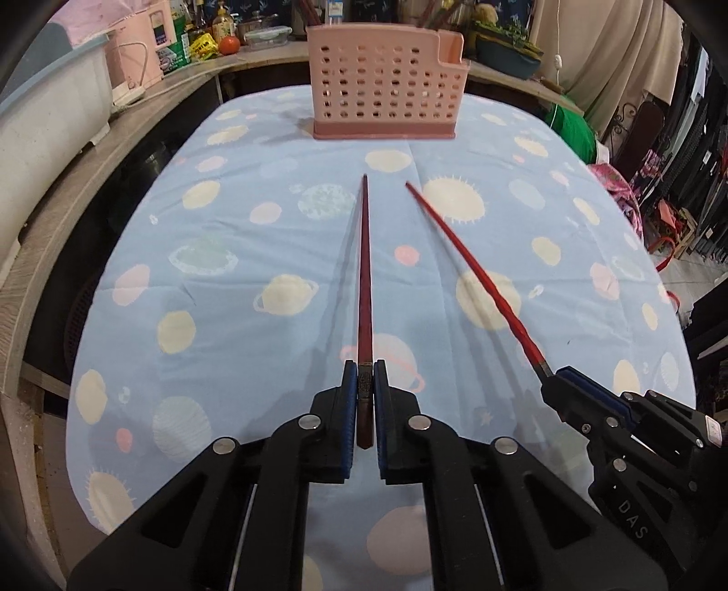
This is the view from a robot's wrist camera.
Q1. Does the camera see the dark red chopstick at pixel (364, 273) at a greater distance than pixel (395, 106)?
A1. No

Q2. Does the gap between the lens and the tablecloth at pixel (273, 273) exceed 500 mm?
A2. No

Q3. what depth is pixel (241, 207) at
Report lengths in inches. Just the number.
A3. 9.2

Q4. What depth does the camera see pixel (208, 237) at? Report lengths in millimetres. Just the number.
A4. 215

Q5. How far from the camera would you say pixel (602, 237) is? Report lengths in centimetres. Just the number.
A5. 24.2

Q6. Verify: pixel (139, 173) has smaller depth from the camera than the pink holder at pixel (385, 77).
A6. No

